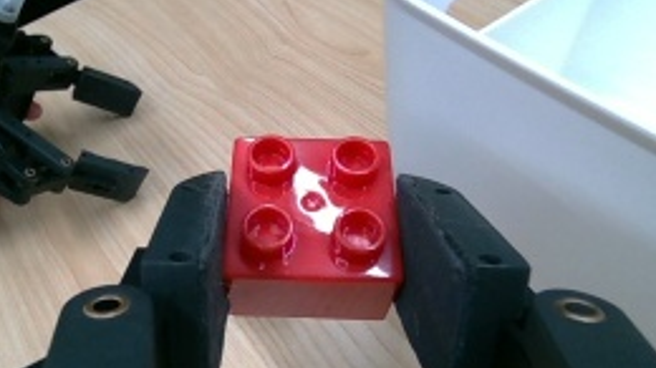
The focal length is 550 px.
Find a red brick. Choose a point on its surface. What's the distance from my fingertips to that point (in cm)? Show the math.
Where the fingertips would meet: pixel (309, 233), depth ~ 11.2 cm
Red brick: pixel (314, 228), depth ~ 10.5 cm
Forward = object depth - fingertip depth = 10.5 - 11.2 = -0.7 cm
Right of the fingertips ~ 0.0 cm
Down from the fingertips ~ -0.1 cm
Total distance = sqrt(forward**2 + right**2 + down**2) = sqrt((-0.7)**2 + 0.0**2 + (-0.1)**2) = 0.7 cm
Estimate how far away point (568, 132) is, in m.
0.12
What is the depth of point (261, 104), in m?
0.36
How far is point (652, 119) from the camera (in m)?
0.28
